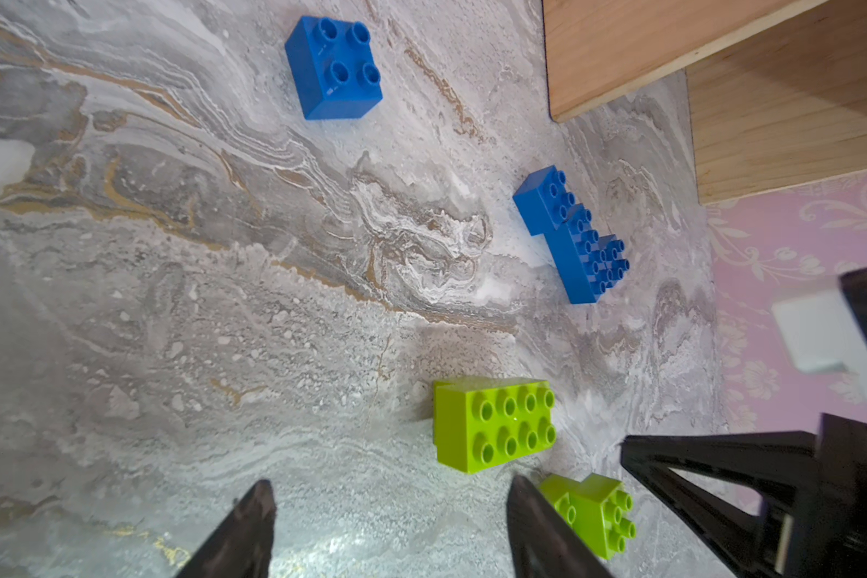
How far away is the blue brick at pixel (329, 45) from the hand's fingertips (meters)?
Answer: 0.16 m
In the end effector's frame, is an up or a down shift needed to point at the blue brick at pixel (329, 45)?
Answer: up
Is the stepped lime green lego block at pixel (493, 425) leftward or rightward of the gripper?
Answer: right
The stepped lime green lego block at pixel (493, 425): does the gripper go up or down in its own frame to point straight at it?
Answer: down
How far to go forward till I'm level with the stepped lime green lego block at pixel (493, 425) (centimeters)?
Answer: 6 cm
